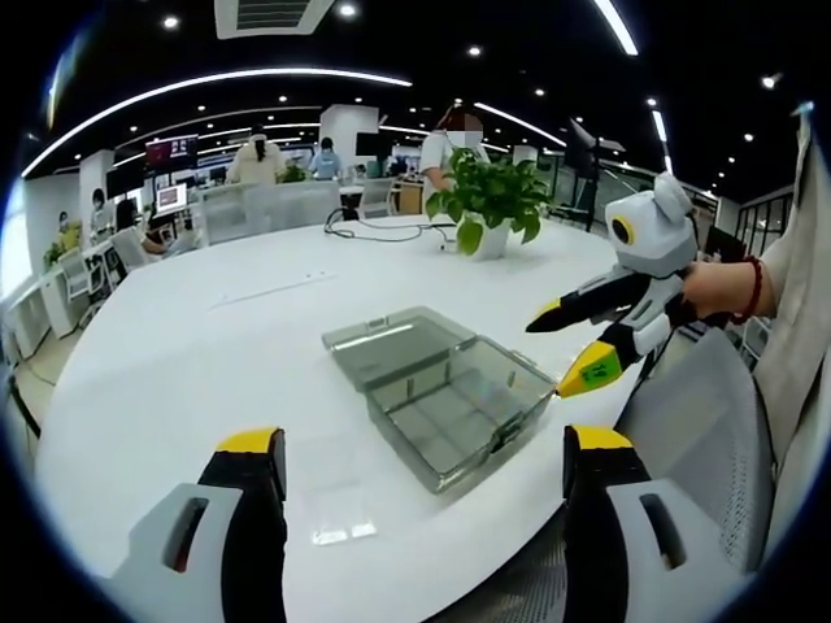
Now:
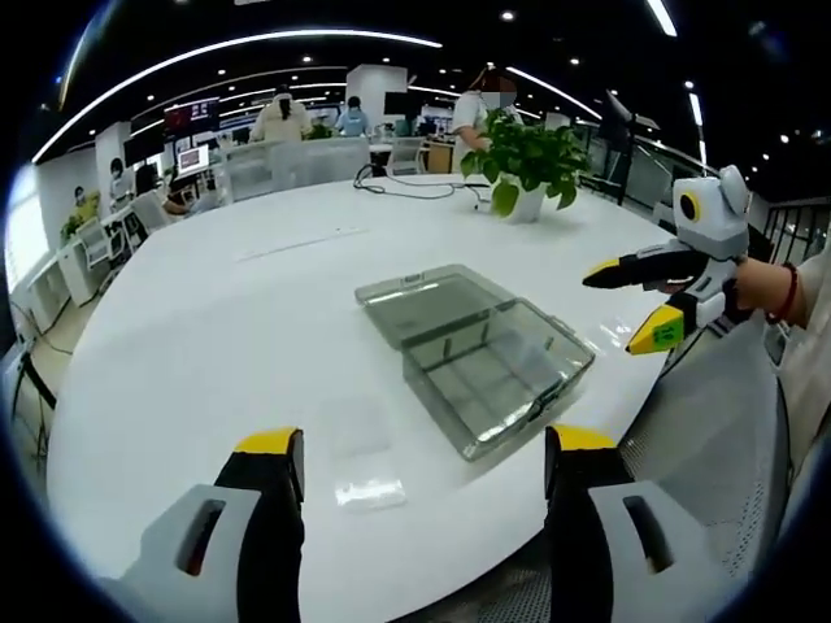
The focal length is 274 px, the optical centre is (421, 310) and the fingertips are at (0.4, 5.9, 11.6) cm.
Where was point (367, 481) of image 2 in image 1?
[338, 516]
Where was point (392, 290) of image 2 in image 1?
[358, 335]
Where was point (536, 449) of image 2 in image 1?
[501, 479]
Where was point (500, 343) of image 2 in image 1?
[463, 380]
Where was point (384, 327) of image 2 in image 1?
[349, 371]
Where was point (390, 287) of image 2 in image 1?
[355, 332]
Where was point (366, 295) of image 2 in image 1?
[333, 340]
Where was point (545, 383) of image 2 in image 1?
[507, 416]
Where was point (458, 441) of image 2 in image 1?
[424, 477]
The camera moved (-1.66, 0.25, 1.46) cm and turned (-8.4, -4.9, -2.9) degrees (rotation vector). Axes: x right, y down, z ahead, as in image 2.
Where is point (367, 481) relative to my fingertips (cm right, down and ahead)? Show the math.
In image 1: (338, 516)
Lens distortion: too large to triangulate
Estimated depth: about 17.8 cm
Right of the camera: about -4.2 cm
Down from the camera: about 13.2 cm
Offset = (right, down, depth) - fingertips = (-4.2, 13.2, 17.8) - (0.4, 5.9, 11.6) = (-4.6, 7.3, 6.2) cm
Is that point where the fingertips would close? no
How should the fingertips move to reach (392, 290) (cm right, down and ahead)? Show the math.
In image 1: (358, 335)
Lens distortion: too large to triangulate
Estimated depth: about 34.2 cm
Right of the camera = (x - centre x) * depth / focal length = (392 - 421) * 34.2 / 274 = -3.6 cm
Down from the camera = (y - centre y) * depth / focal length = (290 - 310) * 34.2 / 274 = -2.5 cm
Offset = (right, down, depth) - fingertips = (-3.6, -2.5, 34.2) - (0.4, 5.9, 11.6) = (-4.0, -8.4, 22.6) cm
Is that point where the fingertips would close? no
